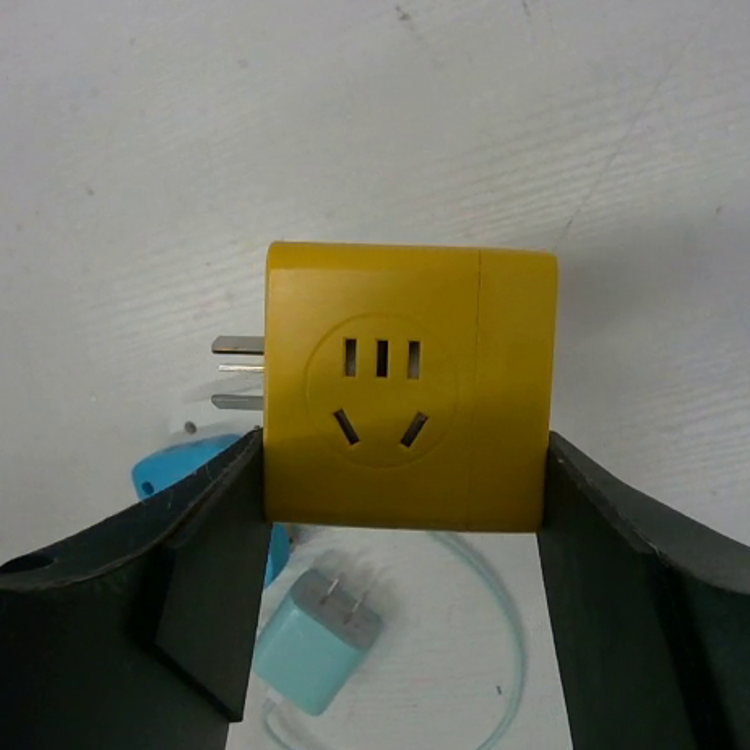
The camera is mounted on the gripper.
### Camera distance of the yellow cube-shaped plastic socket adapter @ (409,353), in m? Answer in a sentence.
The range from the camera to the yellow cube-shaped plastic socket adapter @ (409,353) is 0.123 m.

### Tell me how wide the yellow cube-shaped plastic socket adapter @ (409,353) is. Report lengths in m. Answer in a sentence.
The yellow cube-shaped plastic socket adapter @ (409,353) is approximately 0.055 m in width.

